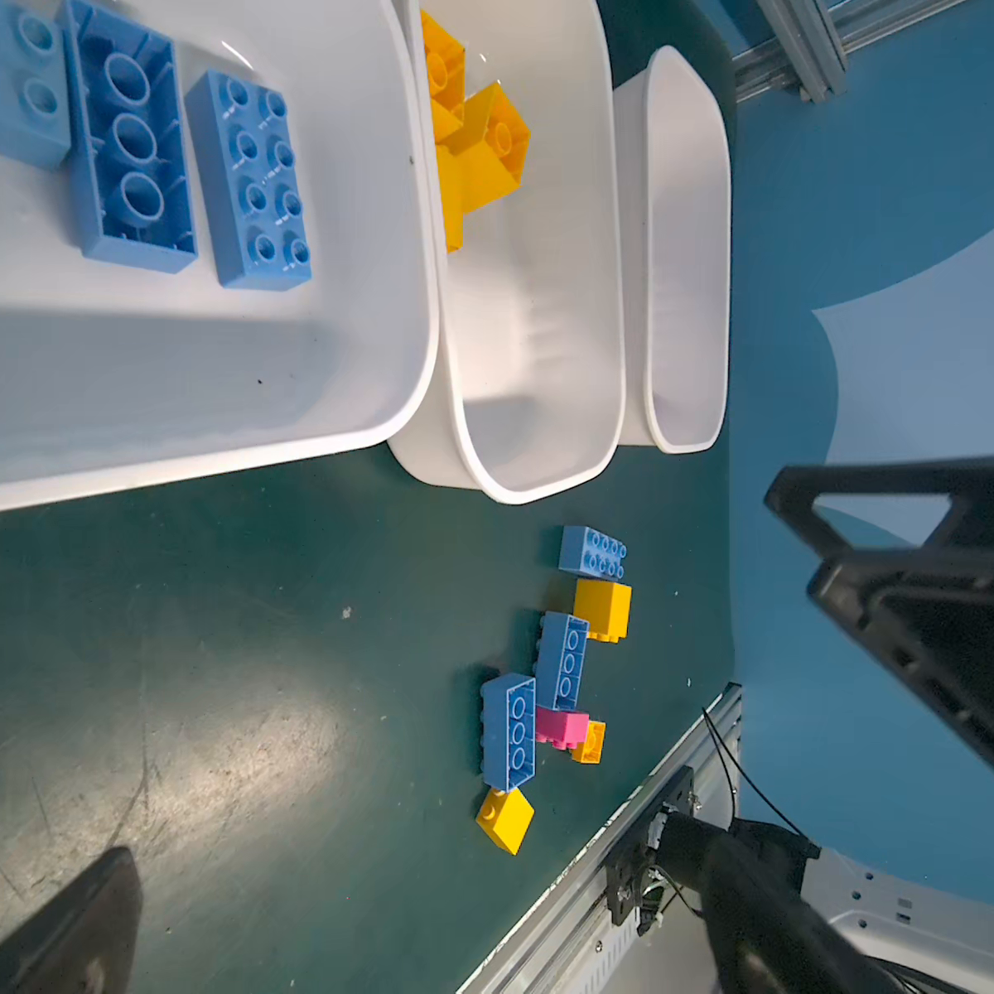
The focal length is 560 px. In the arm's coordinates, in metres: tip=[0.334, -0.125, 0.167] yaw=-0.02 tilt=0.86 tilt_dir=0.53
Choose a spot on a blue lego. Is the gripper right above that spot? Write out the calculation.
Blue lego: pixel (234, 112)
Going straight down, the gripper lands at: (111, 666)
Error right in the image ≈ 0.038 m
Error up in the image ≈ 0.189 m
Image right, in the arm's axes = (cos(yaw), sin(yaw)) = (cos(-0.02), sin(-0.02)) = (1.000, -0.020)
Image up, in the arm's axes = (-sin(yaw), cos(yaw)) = (0.020, 1.000)
Move = error right × image right + error up × image up = 0.038 × (1.000, -0.020) + 0.189 × (0.020, 1.000) = (0.042, 0.188) m
Target = tip + move = (0.334, -0.125) + (0.042, 0.188) = (0.376, 0.063) m
Distance to move = √(0.042² + 0.188²) = 0.193 m
Lined up (within 0.02 m)? 0.193 ≥ 0.02, so no
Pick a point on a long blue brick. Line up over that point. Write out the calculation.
Long blue brick: pixel (128, 160)
Going straight down, the gripper lands at: (111, 666)
Error right in the image ≈ 0.001 m
Error up in the image ≈ 0.158 m
Image right, in the arm's axes = (cos(yaw), sin(yaw)) = (cos(-0.02), sin(-0.02)) = (1.000, -0.020)
Image up, in the arm's axes = (-sin(yaw), cos(yaw)) = (0.020, 1.000)
Move = error right × image right + error up × image up = 0.001 × (1.000, -0.020) + 0.158 × (0.020, 1.000) = (0.004, 0.158) m
Target = tip + move = (0.334, -0.125) + (0.004, 0.158) = (0.338, 0.033) m
Distance to move = √(0.004² + 0.158²) = 0.158 m
Lined up already (within 0.02 m)? 0.158 ≥ 0.02, so no
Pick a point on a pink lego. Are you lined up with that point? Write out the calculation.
Pink lego: pixel (559, 726)
Going straight down, the gripper lands at: (111, 666)
Error right in the image ≈ 0.280 m
Error up in the image ≈ -0.092 m
Image right, in the arm's axes = (cos(yaw), sin(yaw)) = (cos(-0.02), sin(-0.02)) = (1.000, -0.020)
Image up, in the arm's axes = (-sin(yaw), cos(yaw)) = (0.020, 1.000)
Move = error right × image right + error up × image up = 0.280 × (1.000, -0.020) + (-0.092) × (0.020, 1.000) = (0.278, -0.098) m
Target = tip + move = (0.334, -0.125) + (0.278, -0.098) = (0.612, -0.223) m
Distance to move = √(0.278² + (-0.098)²) = 0.295 m
Lined up (within 0.02 m)? 0.295 ≥ 0.02, so no
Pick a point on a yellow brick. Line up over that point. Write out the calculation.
Yellow brick: pixel (598, 595)
Going straight down, the gripper lands at: (111, 666)
Error right in the image ≈ 0.340 m
Error up in the image ≈ -0.012 m (measured in the arm's xy plane; from this camera angle, the point appears above the landing spot)
Image right, in the arm's axes = (cos(yaw), sin(yaw)) = (cos(-0.02), sin(-0.02)) = (1.000, -0.020)
Image up, in the arm's axes = (-sin(yaw), cos(yaw)) = (0.020, 1.000)
Move = error right × image right + error up × image up = 0.340 × (1.000, -0.020) + (-0.012) × (0.020, 1.000) = (0.340, -0.019) m
Target = tip + move = (0.334, -0.125) + (0.340, -0.019) = (0.674, -0.144) m
Distance to move = √(0.340² + (-0.019)²) = 0.341 m
Lined up already (within 0.02 m)? 0.341 ≥ 0.02, so no
